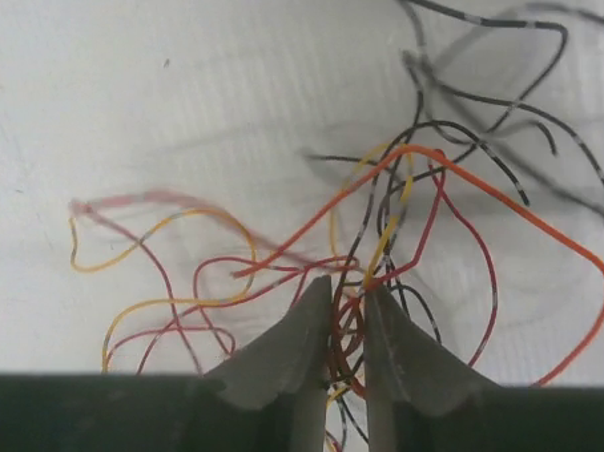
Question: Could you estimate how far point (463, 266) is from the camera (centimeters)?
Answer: ~17.7 cm.

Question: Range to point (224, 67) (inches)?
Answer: ~7.8 in.

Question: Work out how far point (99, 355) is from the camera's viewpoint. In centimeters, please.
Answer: ~26.3 cm.

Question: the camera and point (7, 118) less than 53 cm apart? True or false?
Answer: True.

